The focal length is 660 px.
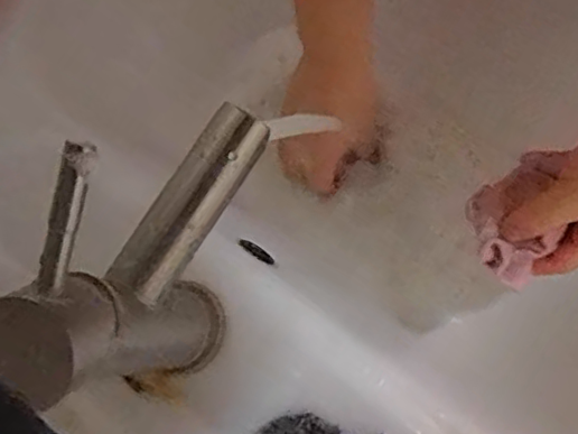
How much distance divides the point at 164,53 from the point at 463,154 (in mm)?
251

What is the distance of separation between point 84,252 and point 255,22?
0.741 ft

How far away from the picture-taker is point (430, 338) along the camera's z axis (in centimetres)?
48.8

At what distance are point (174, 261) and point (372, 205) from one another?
0.253 meters

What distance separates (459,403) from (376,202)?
6.77 inches

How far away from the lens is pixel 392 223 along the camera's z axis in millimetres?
536

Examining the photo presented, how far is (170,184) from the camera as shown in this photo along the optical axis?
0.321 m

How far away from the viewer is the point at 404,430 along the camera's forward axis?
0.410 m

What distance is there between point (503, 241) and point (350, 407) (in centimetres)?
13.8

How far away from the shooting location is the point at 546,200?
15.08 inches

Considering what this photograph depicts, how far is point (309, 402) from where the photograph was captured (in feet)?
1.343

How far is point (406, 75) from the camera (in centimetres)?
53.0

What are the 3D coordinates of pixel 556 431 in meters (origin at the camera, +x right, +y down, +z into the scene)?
(0.162, 0.129, 0.402)

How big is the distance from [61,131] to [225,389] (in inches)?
8.98

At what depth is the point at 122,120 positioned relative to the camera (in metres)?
0.516

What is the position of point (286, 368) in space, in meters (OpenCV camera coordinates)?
(-0.001, 0.093, 0.423)

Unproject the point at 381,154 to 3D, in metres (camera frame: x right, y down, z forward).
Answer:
(0.076, -0.052, 0.537)

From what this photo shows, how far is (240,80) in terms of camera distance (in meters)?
0.550
